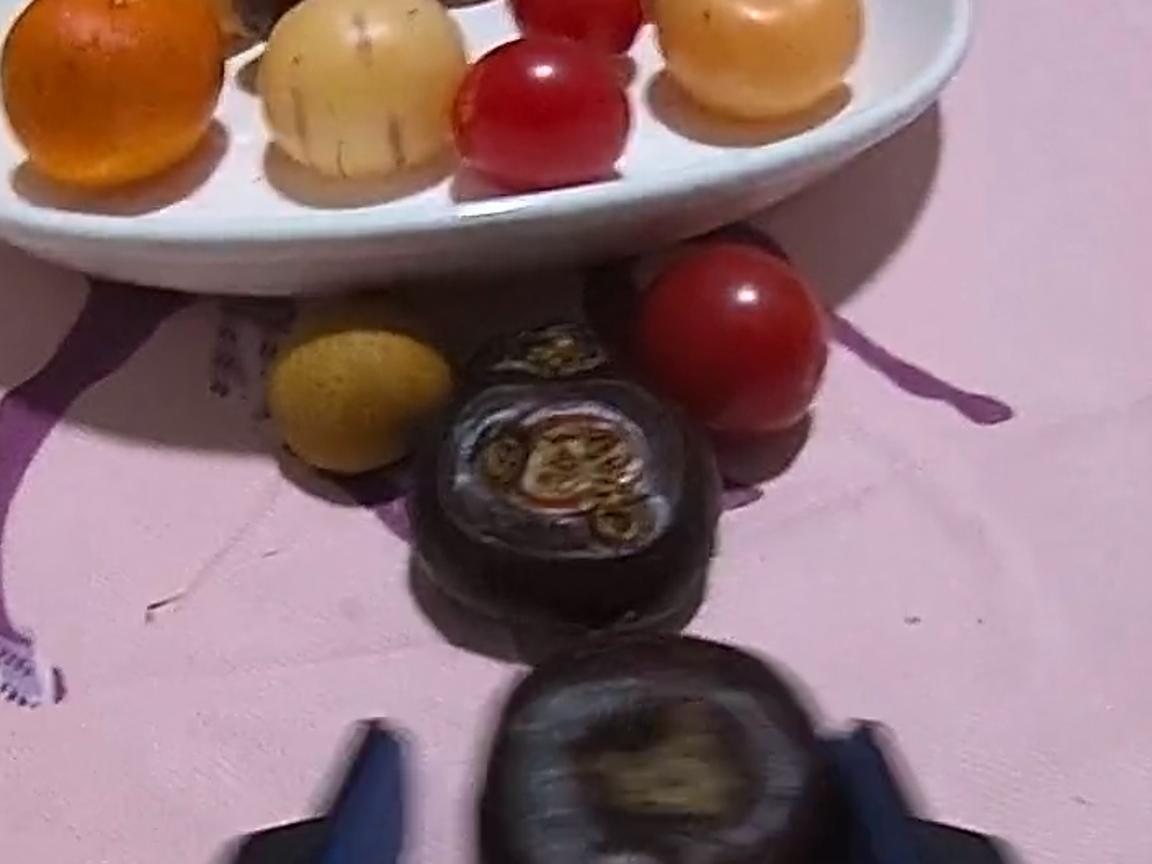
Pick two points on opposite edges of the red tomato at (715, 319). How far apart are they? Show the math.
Real size ≈ 3.1 cm
Edge pixels: (662, 266), (809, 412)
Size in the image = sqrt((809 - 662)^2 + (412 - 266)^2) = 207 px
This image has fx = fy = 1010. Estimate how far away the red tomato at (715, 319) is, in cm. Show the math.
Distance from the camera = focal length * real size / size in the image = 1010 * 3.1 / 207 = 15.1 cm
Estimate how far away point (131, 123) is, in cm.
16.3
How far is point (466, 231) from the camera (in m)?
0.134
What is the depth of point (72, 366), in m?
0.167
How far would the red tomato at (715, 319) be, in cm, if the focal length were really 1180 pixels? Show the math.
Distance from the camera = focal length * real size / size in the image = 1180 * 3.1 / 207 = 17.7 cm
